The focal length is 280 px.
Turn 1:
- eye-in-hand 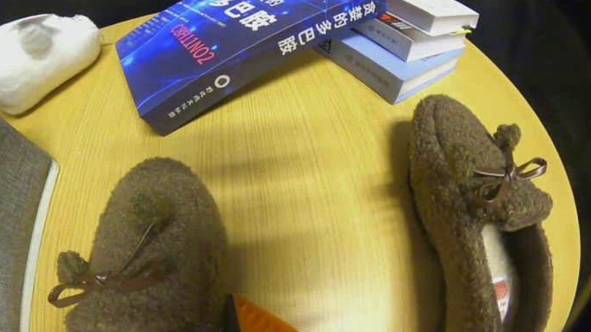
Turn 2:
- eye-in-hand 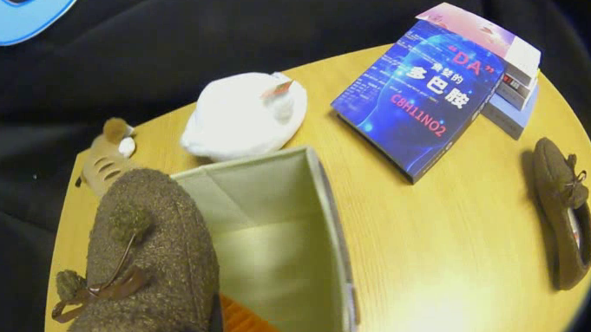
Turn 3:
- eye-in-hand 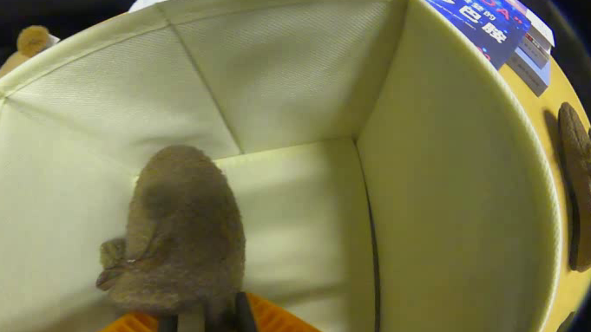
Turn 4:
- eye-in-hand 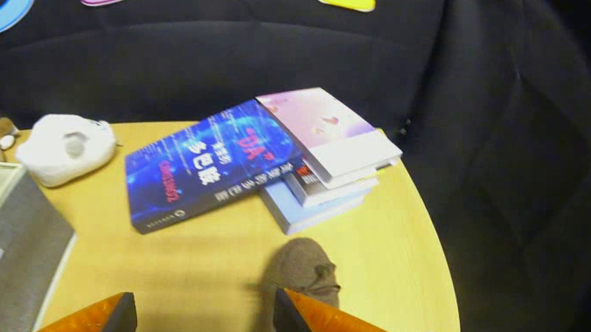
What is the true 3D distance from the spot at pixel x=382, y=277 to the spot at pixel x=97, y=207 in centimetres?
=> 47.8
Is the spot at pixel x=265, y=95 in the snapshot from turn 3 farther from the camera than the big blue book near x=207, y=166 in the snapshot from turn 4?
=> no
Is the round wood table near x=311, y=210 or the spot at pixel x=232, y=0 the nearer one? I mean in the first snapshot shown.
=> round wood table near x=311, y=210
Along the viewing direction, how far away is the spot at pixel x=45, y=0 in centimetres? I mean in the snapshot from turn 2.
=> 27.8
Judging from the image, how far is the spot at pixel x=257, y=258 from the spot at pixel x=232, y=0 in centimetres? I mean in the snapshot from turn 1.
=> 28.4
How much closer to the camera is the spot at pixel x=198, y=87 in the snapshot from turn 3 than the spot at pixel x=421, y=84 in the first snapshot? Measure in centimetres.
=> 15.1
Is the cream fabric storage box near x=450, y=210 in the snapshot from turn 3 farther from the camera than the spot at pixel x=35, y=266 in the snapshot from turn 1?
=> no
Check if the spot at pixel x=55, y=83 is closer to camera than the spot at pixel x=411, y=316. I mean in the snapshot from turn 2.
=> no
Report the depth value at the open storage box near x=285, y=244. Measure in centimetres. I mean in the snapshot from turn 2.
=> 33.7
